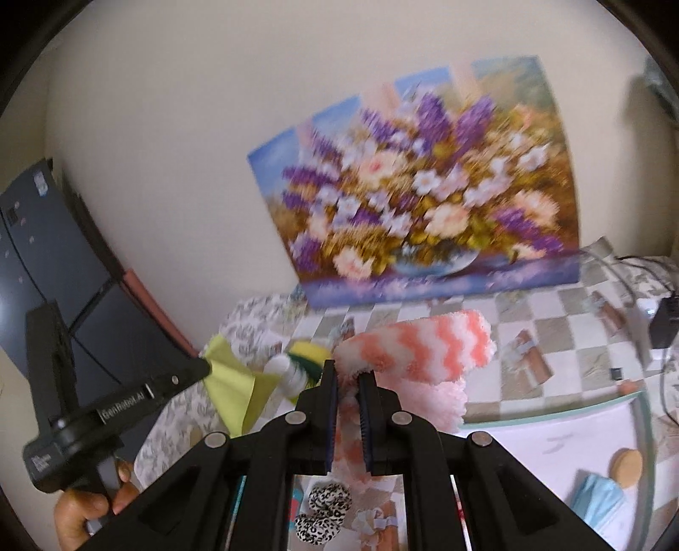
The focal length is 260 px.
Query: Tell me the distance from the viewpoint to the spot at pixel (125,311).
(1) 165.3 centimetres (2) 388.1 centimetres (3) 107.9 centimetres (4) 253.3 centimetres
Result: (3)
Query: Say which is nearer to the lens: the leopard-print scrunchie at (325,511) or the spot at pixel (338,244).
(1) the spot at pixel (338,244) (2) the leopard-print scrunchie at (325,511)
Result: (2)
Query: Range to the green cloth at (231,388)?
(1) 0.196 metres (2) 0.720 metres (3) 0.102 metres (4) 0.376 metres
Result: (1)
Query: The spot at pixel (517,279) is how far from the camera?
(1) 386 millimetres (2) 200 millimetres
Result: (1)
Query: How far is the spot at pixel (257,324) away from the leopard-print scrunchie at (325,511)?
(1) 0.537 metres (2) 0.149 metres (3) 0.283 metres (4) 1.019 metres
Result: (1)
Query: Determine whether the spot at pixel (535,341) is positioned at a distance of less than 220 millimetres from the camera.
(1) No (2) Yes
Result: (1)
